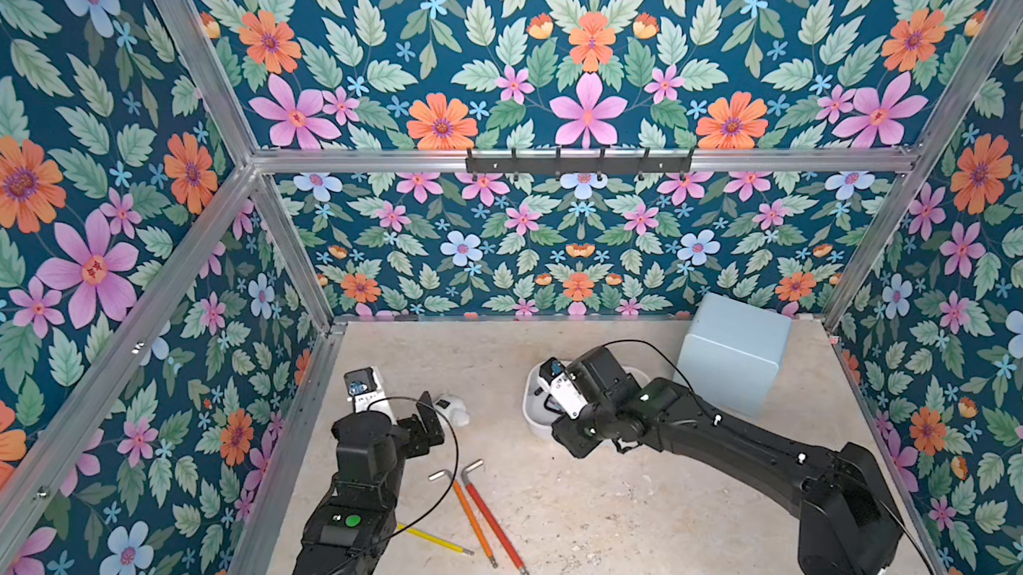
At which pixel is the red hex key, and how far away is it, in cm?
(466, 473), 97.7 cm
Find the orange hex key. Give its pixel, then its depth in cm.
(471, 514), 92.7 cm
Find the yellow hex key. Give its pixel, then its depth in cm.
(437, 542), 89.8 cm
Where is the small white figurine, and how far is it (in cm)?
(456, 413), 101.8 cm
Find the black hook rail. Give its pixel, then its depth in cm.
(515, 166), 94.0 cm
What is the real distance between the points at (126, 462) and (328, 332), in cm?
57.2
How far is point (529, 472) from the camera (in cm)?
98.6
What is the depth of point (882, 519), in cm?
50.5
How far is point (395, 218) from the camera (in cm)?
105.8
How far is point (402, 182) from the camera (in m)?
0.998
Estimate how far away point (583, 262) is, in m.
1.152
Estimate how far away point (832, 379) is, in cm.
113.0
